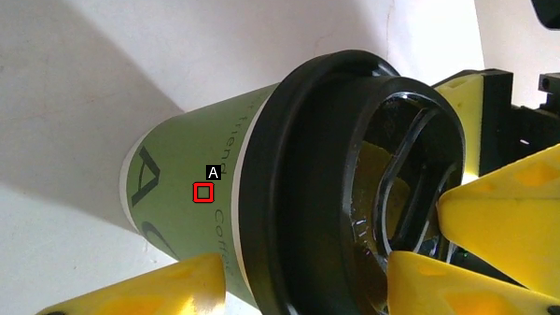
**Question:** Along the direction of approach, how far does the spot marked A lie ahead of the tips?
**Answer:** About 1.5cm.

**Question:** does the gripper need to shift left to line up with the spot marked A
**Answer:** Yes.

